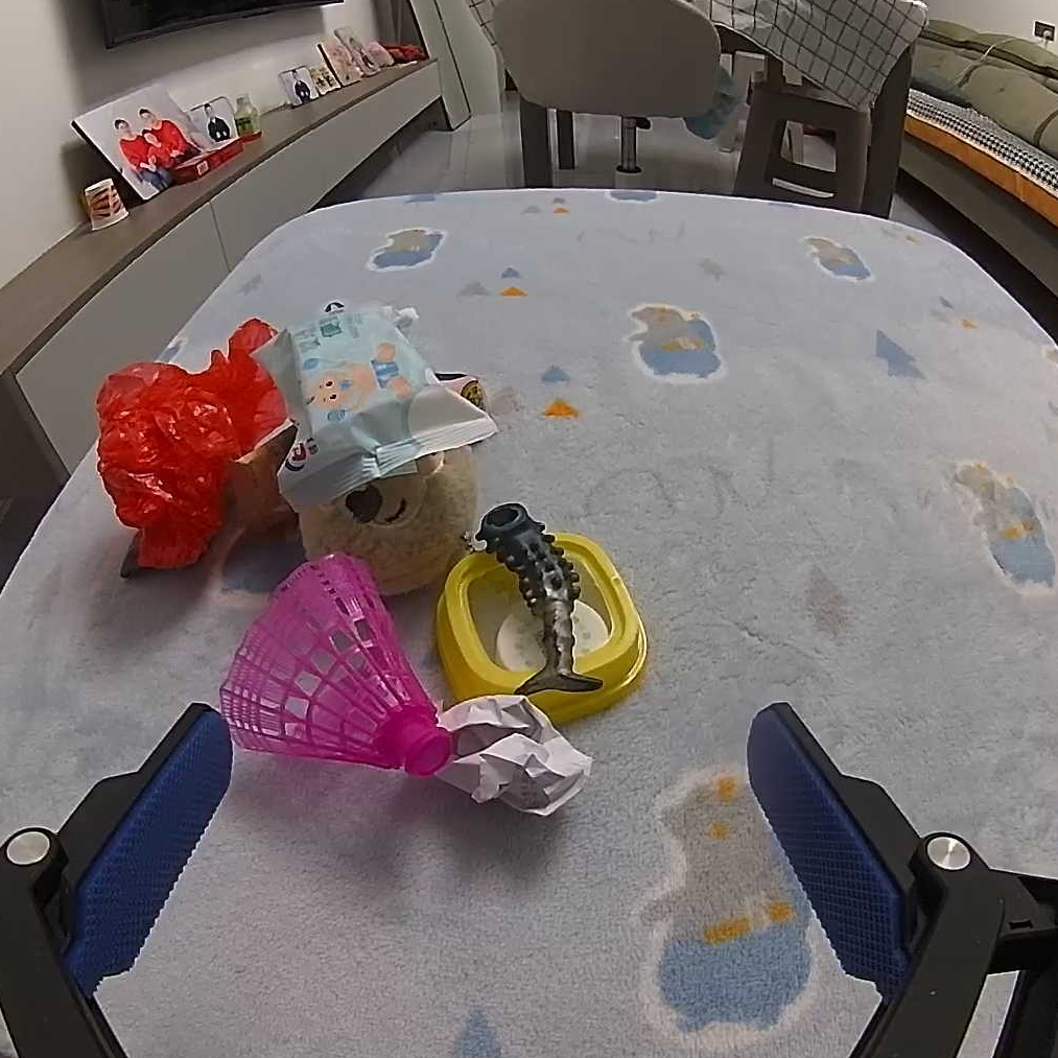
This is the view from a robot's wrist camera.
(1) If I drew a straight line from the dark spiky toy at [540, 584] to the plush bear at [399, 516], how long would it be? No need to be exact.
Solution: The dark spiky toy and the plush bear sit about 5 centimeters from each other.
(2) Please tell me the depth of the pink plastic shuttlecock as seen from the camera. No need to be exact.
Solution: Relative to the camera, the pink plastic shuttlecock sits at a depth of 17 centimeters.
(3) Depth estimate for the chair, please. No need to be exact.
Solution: Measured from the camera, the chair is 74 centimeters away.
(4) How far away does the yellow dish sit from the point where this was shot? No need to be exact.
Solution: The yellow dish sits 21 centimeters from the camera.
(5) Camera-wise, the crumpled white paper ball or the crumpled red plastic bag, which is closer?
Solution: Of the two, the crumpled white paper ball and the crumpled red plastic bag, the one nearest the camera is the crumpled white paper ball.
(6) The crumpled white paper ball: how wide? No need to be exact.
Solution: The crumpled white paper ball measures 4 centimeters across.
